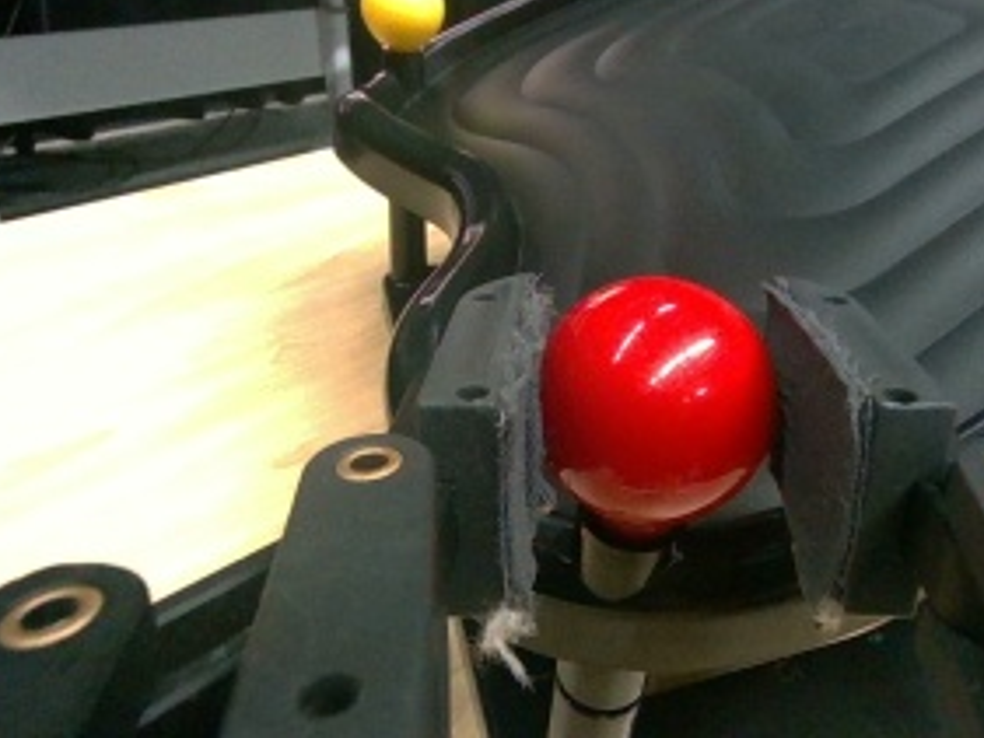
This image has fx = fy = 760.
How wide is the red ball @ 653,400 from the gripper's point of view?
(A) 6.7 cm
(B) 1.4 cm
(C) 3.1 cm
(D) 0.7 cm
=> (C)
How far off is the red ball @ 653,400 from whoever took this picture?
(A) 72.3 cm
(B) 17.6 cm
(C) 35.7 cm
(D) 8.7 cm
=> (D)
